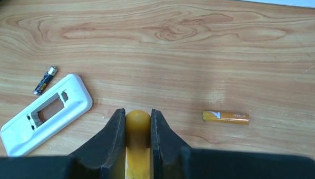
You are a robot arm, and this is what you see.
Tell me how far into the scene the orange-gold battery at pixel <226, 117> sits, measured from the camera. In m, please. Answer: It's roughly 0.224 meters from the lens.
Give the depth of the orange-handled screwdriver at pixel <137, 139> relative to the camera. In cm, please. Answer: That's 12.5 centimeters.
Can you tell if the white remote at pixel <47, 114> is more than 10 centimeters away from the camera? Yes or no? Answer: yes
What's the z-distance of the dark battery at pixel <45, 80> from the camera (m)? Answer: The dark battery at pixel <45, 80> sits about 0.275 meters away.
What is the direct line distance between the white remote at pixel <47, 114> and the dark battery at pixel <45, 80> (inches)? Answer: About 1.7 inches apart.
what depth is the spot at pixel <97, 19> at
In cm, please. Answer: Somewhere near 27.9 centimeters.
